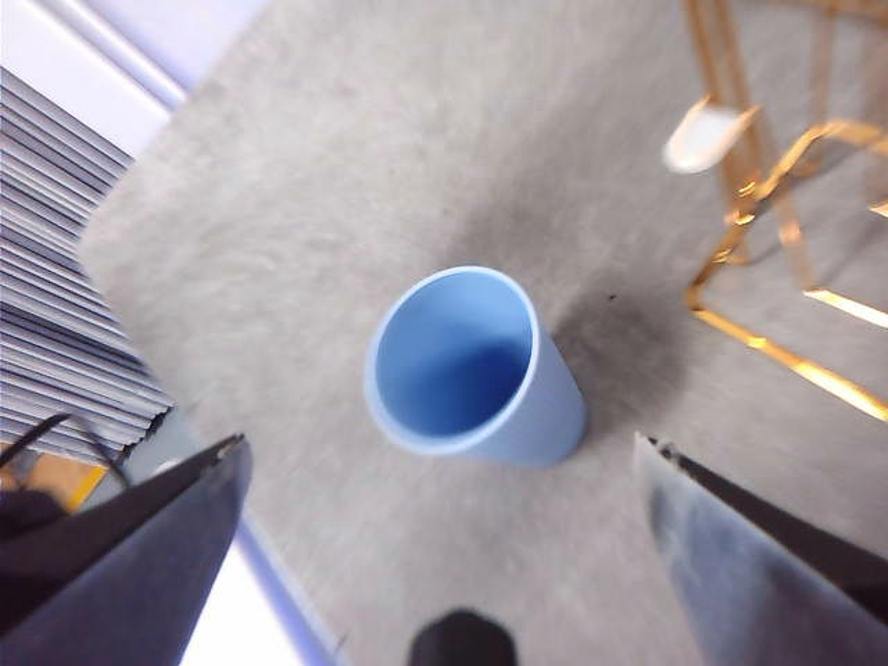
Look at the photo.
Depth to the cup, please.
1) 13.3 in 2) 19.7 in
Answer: 1) 13.3 in
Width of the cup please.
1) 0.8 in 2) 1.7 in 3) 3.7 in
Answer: 3) 3.7 in
